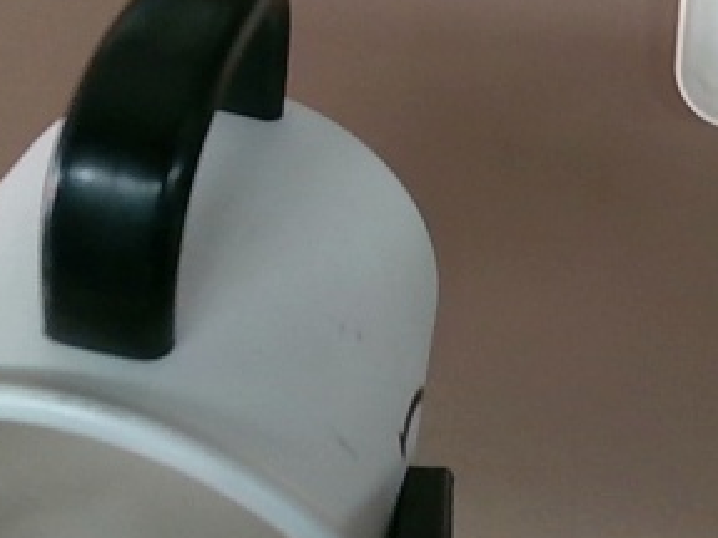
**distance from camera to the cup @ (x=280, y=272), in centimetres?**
The cup @ (x=280, y=272) appears at a camera distance of 14.3 centimeters.

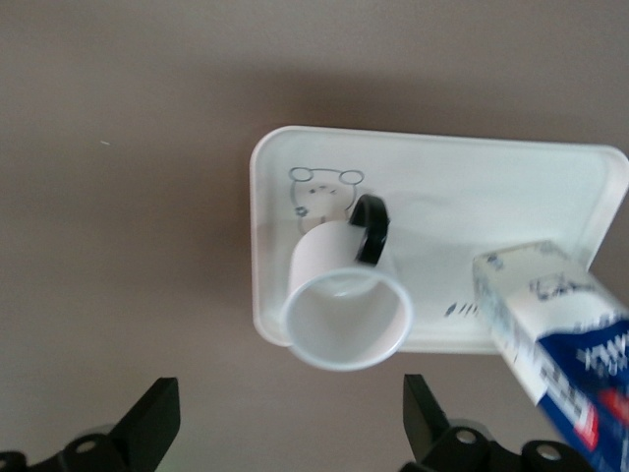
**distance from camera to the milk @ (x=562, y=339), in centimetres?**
The milk @ (x=562, y=339) appears at a camera distance of 24.9 centimeters.

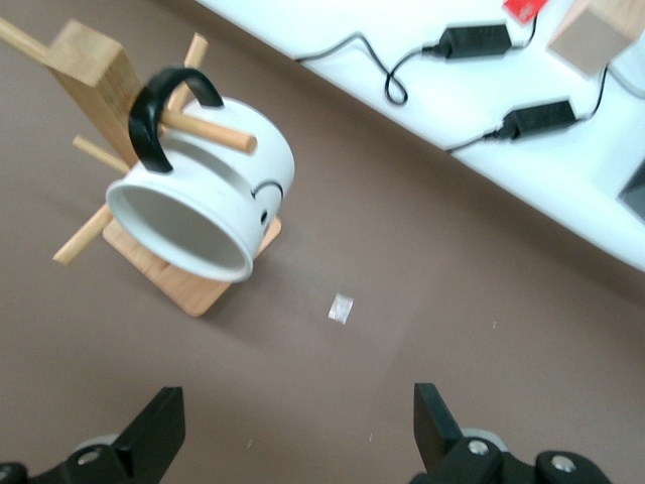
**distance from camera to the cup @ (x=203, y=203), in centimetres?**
The cup @ (x=203, y=203) appears at a camera distance of 20.3 centimeters.

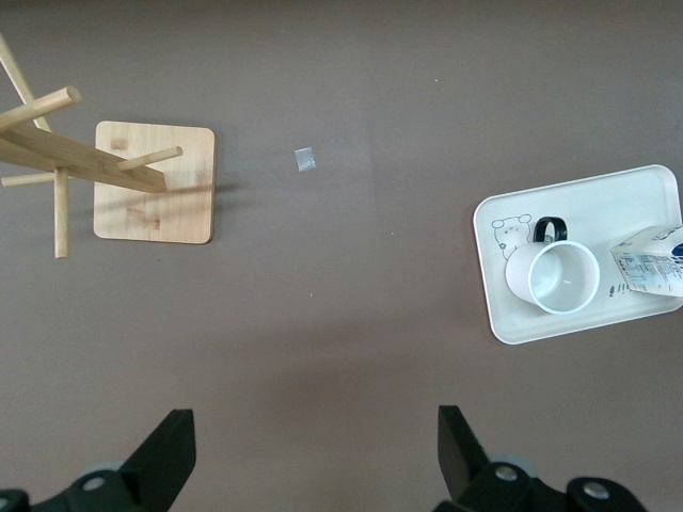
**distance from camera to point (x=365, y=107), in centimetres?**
Point (x=365, y=107) appears at a camera distance of 58.1 centimeters.

